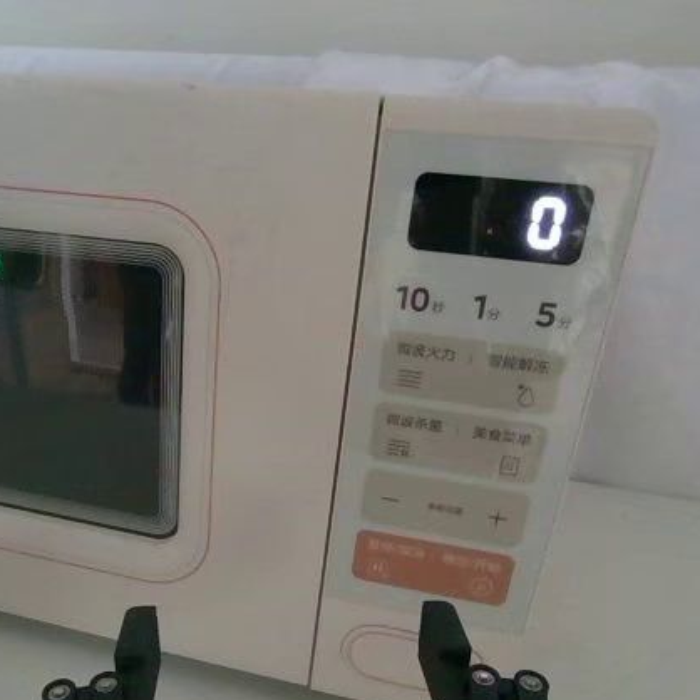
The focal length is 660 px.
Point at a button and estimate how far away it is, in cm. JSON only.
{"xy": [464, 511], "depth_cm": 23.9}
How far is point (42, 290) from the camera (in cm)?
25.4
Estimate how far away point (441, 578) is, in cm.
25.1
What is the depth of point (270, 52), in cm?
53.7
